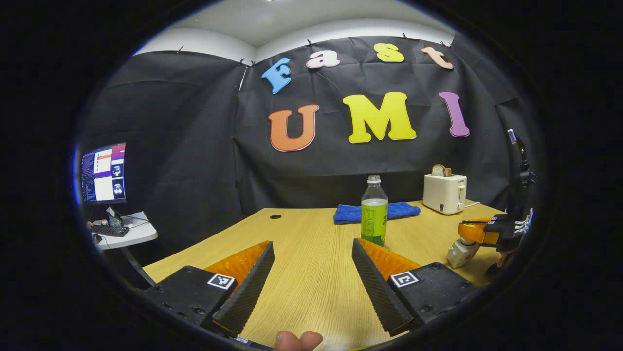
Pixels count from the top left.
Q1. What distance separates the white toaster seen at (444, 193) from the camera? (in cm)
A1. roughly 40.5 cm

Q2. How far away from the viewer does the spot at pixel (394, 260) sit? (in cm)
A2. roughly 9.4 cm

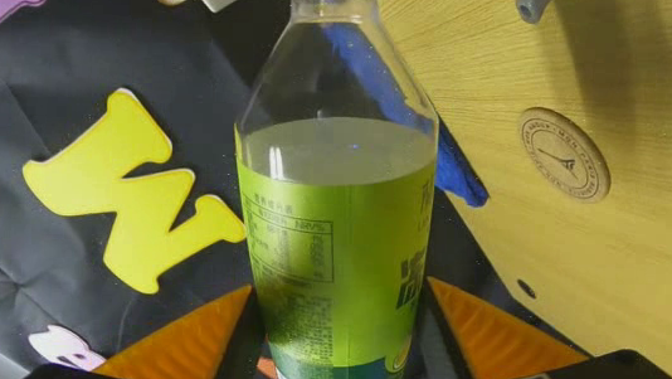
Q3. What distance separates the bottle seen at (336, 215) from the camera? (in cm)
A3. roughly 9.6 cm

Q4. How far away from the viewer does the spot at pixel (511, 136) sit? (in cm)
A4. roughly 32.8 cm

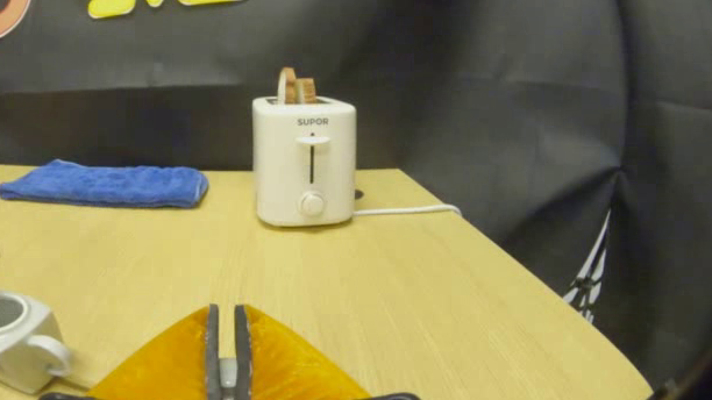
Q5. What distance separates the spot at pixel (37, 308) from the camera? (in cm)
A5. roughly 15.1 cm

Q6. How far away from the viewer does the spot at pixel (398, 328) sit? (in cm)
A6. roughly 27.8 cm

